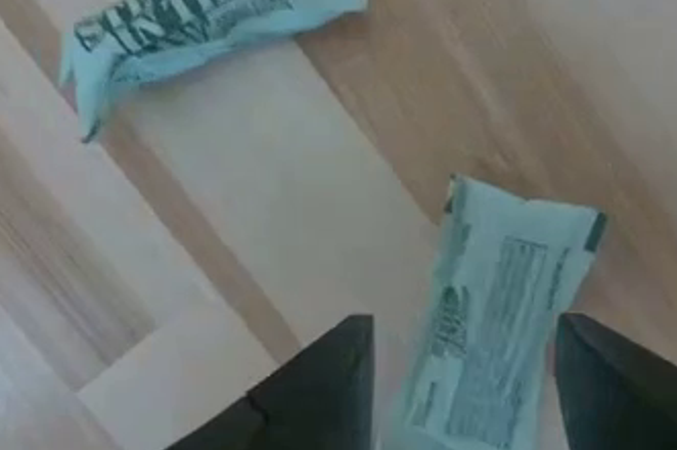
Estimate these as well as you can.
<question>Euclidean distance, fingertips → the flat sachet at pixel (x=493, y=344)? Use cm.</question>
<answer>1.6</answer>
